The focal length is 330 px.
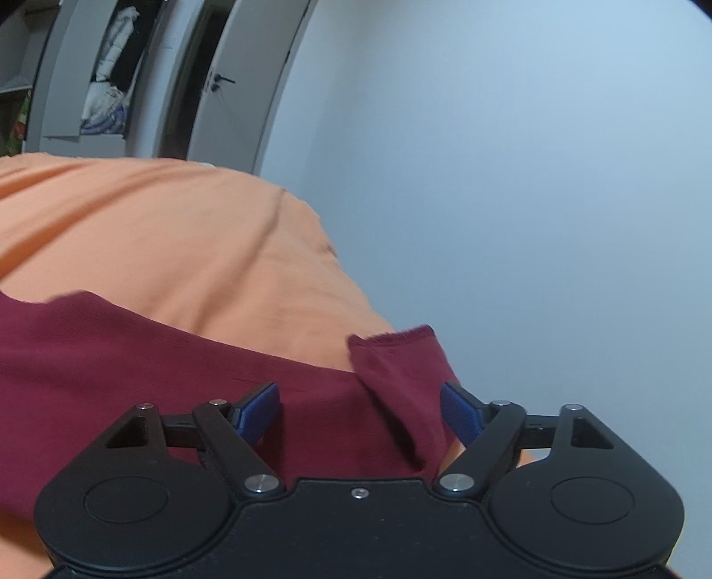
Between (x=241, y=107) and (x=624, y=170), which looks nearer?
(x=624, y=170)

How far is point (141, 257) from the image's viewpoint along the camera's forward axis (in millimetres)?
162

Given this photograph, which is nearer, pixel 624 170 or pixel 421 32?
pixel 624 170

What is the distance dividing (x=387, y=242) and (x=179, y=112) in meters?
2.166

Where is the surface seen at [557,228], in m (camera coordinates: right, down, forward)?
(0.644, -0.251, 0.920)

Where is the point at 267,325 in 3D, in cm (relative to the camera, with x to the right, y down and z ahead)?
(-4.6, 1.0, 16.3)

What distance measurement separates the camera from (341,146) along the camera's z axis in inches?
82.64

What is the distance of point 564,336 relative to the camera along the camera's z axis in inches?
36.09

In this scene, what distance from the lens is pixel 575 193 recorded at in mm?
851

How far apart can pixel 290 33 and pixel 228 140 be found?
1.030 meters

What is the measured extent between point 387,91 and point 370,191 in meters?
0.643

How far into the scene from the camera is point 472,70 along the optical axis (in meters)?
1.136

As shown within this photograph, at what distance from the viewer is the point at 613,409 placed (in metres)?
0.756

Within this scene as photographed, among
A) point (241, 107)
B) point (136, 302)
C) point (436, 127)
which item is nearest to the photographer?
point (136, 302)

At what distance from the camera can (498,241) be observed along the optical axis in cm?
113.0

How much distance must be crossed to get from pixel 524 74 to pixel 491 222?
24.84 inches

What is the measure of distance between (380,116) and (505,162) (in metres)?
0.976

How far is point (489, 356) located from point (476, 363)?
0.070 meters

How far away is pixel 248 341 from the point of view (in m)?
0.150

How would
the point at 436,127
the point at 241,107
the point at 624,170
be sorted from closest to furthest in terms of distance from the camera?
the point at 624,170, the point at 436,127, the point at 241,107

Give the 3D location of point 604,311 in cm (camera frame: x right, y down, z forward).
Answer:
(73.2, 1.6, 79.6)

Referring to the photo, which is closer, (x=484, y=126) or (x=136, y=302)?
(x=136, y=302)

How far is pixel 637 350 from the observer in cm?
69.9
